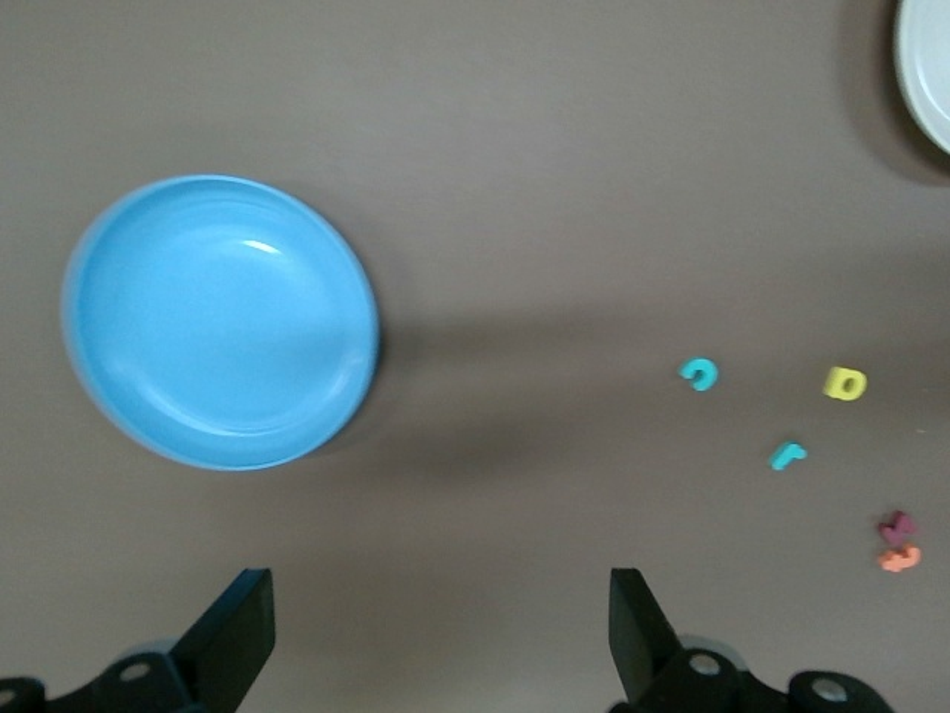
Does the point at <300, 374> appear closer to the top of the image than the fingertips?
Yes
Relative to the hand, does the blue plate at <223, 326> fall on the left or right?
Left
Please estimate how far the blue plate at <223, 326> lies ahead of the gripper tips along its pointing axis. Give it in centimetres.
Approximately 23.5 centimetres
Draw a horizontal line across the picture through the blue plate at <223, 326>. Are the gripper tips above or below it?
Below
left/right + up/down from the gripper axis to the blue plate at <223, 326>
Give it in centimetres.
16.6 centimetres left, 6.7 centimetres up
